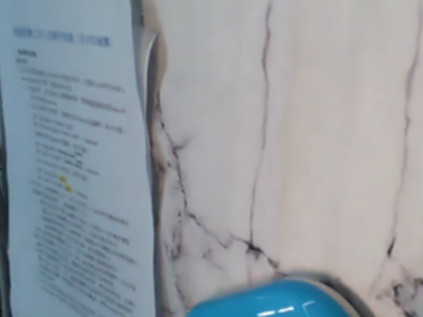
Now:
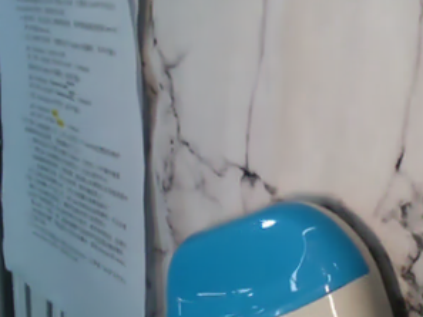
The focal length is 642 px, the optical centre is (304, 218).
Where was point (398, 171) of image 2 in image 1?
[389, 256]
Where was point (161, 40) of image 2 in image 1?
[169, 124]
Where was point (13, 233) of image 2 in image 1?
[20, 286]
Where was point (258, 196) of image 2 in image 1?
[262, 268]
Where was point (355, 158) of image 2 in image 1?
[350, 242]
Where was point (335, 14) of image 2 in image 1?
[330, 119]
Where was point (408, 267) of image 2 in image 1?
out of view
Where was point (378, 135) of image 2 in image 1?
[371, 224]
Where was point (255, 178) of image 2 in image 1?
[259, 252]
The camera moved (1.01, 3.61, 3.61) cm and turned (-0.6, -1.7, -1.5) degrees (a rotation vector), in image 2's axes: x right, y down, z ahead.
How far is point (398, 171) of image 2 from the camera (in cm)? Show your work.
Same point in image 1: (389, 256)
Lens distortion: small
Without the rotation = (389, 256) rotated by (0.6, 1.7, 1.5) degrees = (407, 252)
Shift in y = 252 - 171 = 81 px
Pixels from centre = 252 - 218 = 34 px
Depth = (focal length · move down - pixels from centre · move ahead) / shift = (642 · 3.61 - 34 · 3.61) / 81 = (2317.62 - 122.74) / 81 = 2194.88 / 81 = 27.1 cm
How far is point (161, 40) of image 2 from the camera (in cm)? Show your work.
Same point in image 1: (169, 124)
Lens distortion: small
Without the rotation = (169, 124) rotated by (0.6, 1.7, 1.5) degrees = (191, 114)
Shift in y = 114 - 40 = 74 px
Pixels from centre = 114 - 218 = -104 px
Depth = (focal length · move down - pixels from centre · move ahead) / shift = (642 · 3.61 - (-104) · 3.61) / 74 = (2317.62 - (-375.44)) / 74 = 2693.06 / 74 = 36.4 cm
